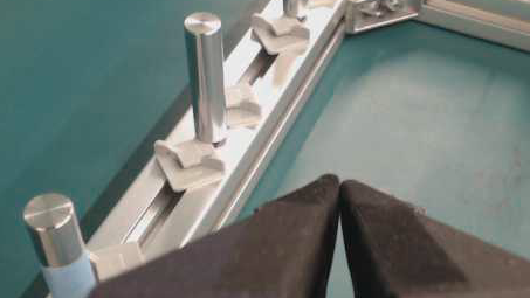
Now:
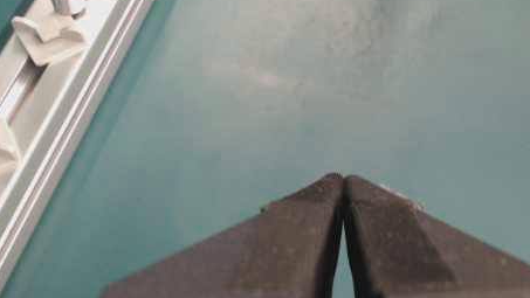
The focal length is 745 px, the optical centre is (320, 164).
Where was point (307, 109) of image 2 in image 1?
hidden
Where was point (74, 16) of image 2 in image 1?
[214, 145]
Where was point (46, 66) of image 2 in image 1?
[183, 192]
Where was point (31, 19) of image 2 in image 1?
[172, 144]
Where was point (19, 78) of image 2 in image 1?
[153, 204]
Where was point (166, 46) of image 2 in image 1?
[296, 182]
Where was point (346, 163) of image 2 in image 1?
out of view
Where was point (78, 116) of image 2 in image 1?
hidden
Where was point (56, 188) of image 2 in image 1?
out of view
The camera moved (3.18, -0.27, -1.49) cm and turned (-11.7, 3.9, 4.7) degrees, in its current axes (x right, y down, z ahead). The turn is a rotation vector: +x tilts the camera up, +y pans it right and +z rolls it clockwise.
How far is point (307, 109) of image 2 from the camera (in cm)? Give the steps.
In image 1: hidden, so can't triangulate
Depth ≈ 29.4 cm
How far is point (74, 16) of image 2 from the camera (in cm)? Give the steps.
In image 1: (214, 145)
Lens distortion: small
With the camera's turn undone = (214, 145) rotated by (11.7, -3.9, -4.7) degrees = (150, 0)
Disparity in x = 150 - 74 = 76 px
Pixels from centre = 150 - 320 = -170 px
Depth = (focal length * move right - pixels from centre * move ahead) / disparity = (745 * 3.18 - (-170) * (-1.49)) / 76 = (2369.1 - 253.3) / 76 = 2115.8 / 76 = 27.8 cm
